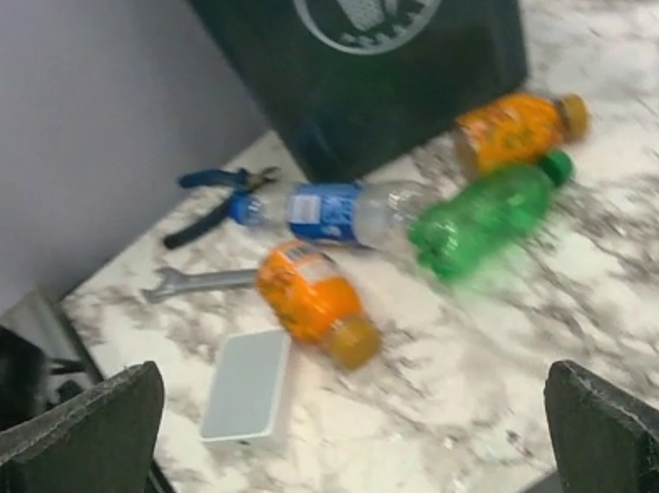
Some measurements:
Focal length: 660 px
Input: Scanning the photo from top to bottom, do you reach the green bottle @ x=502, y=204 before the orange bottle @ x=313, y=299?
(1) no (2) yes
Output: 2
Input: Turning the image 90 degrees clockwise, in which half would the green bottle @ x=502, y=204 land, bottom or top?
(1) bottom (2) top
Output: 1
Input: If this shot were displayed unmirrored, unlike a selfie preview, is the green bottle @ x=502, y=204 on the left or right of the orange bottle @ x=313, y=299?
(1) right (2) left
Output: 1
Input: Suppose the wrist-camera picture is spun 180 degrees. Of the orange bottle @ x=313, y=299 or the green bottle @ x=502, y=204, which ends up closer to the image's top?
(1) the green bottle (2) the orange bottle
Output: 2
